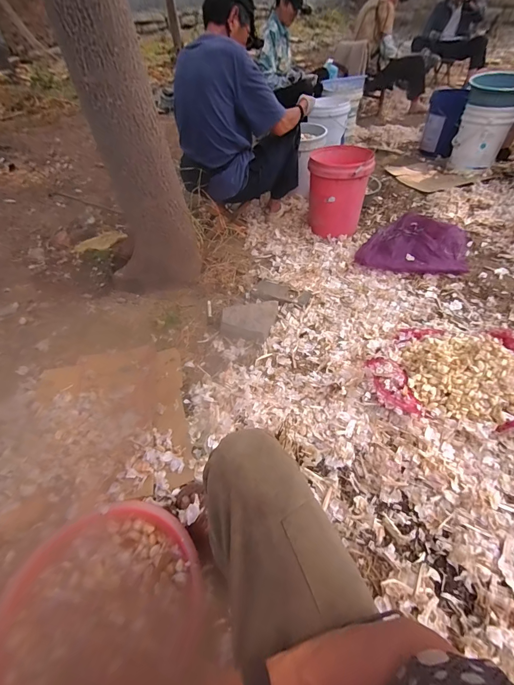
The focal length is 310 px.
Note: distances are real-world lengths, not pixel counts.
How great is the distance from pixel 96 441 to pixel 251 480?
0.79m

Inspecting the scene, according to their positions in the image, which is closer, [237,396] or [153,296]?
[237,396]

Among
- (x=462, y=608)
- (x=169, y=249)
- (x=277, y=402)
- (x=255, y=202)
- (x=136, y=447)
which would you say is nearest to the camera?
(x=462, y=608)

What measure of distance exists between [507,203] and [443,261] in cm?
83.3

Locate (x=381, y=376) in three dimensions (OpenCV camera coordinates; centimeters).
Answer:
(41.7, 11.5, 105.6)

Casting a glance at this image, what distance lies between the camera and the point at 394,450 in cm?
93.1

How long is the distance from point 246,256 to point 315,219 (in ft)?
1.53

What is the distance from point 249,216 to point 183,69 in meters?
0.84

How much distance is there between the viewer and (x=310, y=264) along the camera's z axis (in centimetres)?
160.8

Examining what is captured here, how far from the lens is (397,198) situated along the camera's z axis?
7.152 ft

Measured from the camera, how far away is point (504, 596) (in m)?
0.70

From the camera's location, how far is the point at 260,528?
1.206 ft

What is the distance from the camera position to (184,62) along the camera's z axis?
4.141 ft

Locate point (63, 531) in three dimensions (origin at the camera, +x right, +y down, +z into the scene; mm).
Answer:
(-447, 435, 724)

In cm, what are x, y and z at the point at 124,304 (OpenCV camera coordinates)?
(-64.6, -18.4, 153.5)

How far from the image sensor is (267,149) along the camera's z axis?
153.9 centimetres

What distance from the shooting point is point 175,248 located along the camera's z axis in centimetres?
145.9

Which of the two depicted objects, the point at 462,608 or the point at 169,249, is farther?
the point at 169,249

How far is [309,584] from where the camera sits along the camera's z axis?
13.93 inches

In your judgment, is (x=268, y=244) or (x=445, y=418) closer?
(x=445, y=418)

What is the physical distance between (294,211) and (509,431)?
1.63m

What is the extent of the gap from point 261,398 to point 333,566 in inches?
27.77

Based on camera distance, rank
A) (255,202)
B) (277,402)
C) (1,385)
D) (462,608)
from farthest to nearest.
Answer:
(255,202)
(1,385)
(277,402)
(462,608)
